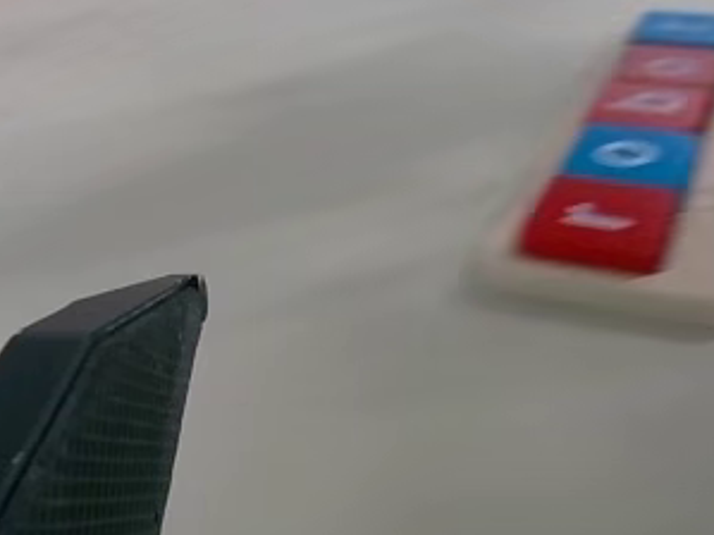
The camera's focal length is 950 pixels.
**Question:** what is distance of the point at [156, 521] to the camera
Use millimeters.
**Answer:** 87 mm

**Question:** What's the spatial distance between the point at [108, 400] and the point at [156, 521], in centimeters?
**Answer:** 1.7 cm

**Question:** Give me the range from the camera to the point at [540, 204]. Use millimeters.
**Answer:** 204 mm

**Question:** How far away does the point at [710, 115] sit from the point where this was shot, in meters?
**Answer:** 0.237 m

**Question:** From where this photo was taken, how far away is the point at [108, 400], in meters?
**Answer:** 0.076 m

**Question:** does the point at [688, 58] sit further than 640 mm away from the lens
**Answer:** No

